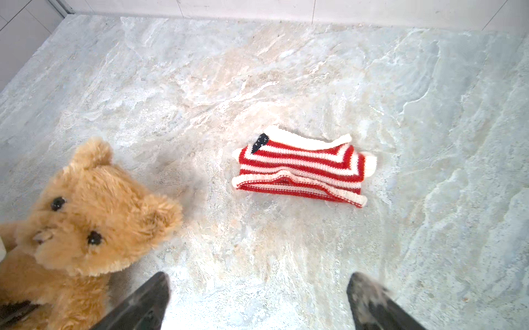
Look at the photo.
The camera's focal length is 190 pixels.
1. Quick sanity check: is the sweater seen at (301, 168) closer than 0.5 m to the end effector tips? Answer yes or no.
Yes.
